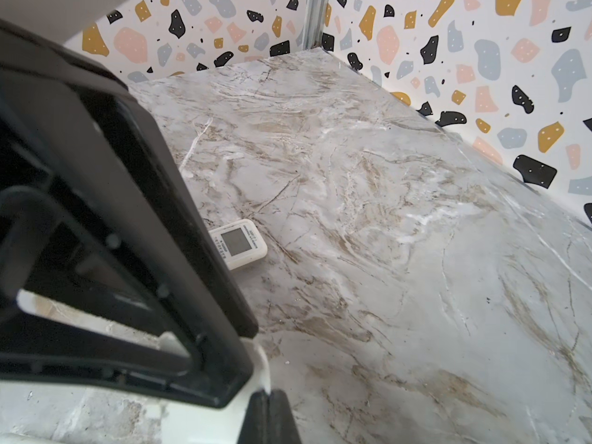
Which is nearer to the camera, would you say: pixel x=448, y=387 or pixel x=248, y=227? Pixel x=448, y=387.
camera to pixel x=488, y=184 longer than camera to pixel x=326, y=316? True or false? True.
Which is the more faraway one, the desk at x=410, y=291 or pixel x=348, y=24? Pixel x=348, y=24.
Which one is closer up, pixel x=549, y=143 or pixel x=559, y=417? Pixel x=559, y=417.
